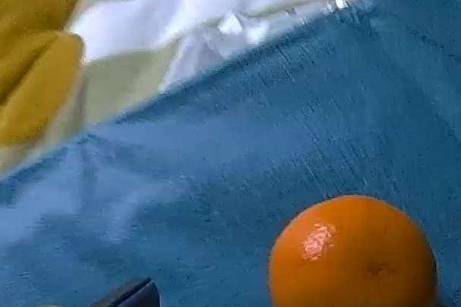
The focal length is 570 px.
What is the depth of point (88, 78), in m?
0.468
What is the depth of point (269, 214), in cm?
22.9
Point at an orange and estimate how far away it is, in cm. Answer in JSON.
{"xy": [353, 278], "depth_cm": 17.2}
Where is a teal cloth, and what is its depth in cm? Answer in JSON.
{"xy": [186, 175], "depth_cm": 23.5}
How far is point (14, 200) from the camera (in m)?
0.226
